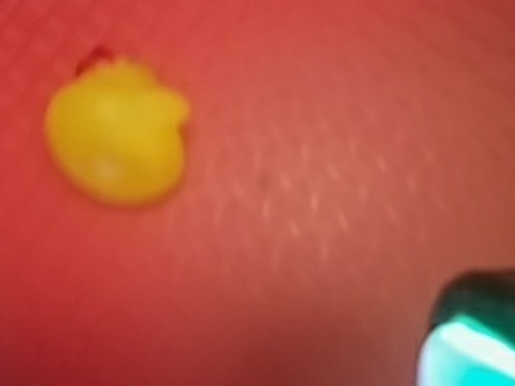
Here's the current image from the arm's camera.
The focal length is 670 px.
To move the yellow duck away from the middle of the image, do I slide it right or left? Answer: left
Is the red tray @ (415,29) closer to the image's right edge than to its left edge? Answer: yes
